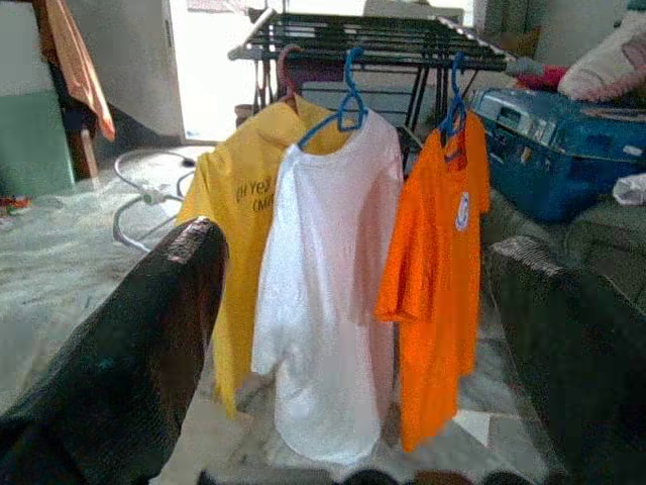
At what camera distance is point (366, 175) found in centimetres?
71.8

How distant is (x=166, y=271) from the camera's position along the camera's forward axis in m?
0.07

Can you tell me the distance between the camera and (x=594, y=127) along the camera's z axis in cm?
95.2

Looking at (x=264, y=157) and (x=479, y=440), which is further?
(x=479, y=440)

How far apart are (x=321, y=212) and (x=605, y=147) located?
29.91 inches

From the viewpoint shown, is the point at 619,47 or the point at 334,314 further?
the point at 619,47

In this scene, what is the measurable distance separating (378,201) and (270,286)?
0.878ft

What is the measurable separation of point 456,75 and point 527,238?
2.262ft

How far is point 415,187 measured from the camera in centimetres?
60.8

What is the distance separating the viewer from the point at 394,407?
1.04 meters

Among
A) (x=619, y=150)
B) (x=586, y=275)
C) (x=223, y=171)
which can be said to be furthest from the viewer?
(x=619, y=150)

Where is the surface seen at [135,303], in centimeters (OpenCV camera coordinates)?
(-3.0, 1.1, 6.6)

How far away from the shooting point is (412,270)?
63.5cm

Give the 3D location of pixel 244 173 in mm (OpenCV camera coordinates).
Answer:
(-126, -103, 655)

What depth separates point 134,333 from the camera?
0.06 m

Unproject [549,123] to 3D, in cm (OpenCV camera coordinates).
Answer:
(55.9, -28.3, 101.5)

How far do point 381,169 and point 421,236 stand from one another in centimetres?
18.9

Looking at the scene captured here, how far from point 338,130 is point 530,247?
2.104ft

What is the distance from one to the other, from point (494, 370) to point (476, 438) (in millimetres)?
249

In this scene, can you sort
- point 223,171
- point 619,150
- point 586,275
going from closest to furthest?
1. point 586,275
2. point 223,171
3. point 619,150

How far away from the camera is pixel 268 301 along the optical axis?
25.64 inches

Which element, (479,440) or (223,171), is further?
(479,440)

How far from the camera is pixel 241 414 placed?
39.62 inches
